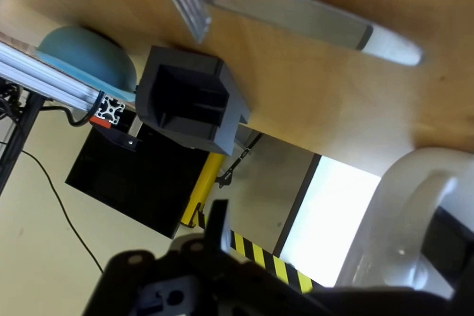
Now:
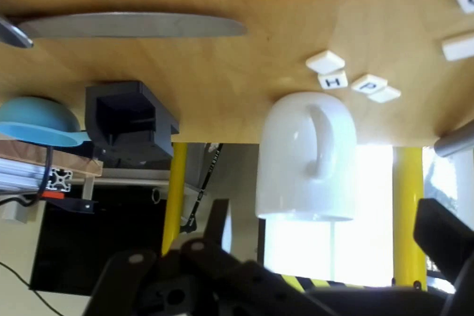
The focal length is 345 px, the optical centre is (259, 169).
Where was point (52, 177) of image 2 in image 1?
[104, 105]
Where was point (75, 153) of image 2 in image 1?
hidden
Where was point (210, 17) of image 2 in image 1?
[372, 25]
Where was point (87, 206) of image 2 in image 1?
[131, 142]
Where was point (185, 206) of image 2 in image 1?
[226, 160]
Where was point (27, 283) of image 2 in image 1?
[65, 177]
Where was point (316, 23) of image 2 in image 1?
out of view
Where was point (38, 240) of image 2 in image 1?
[85, 142]
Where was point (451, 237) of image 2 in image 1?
on the gripper
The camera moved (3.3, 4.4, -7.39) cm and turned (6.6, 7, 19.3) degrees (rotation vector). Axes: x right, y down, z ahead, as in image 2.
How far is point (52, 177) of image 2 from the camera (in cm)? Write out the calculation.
In image 1: (104, 105)
Lens distortion: small
Corrected for the turn = (104, 105) rotated by (-6.6, -7, -19.3) degrees = (45, 207)
Disparity in y = 207 - 177 = 30 px
Pixels from centre = 207 - 169 = 38 px
Depth = (focal length * move down - pixels from centre * move ahead) / disparity = (345 * 4.4 - 38 * (-7.39)) / 30 = (1518 - (-280.82)) / 30 = 1798.82 / 30 = 60.0 cm
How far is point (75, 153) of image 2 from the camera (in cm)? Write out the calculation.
In image 1: hidden, so can't triangulate
Depth by eye ≈ 63.0 cm
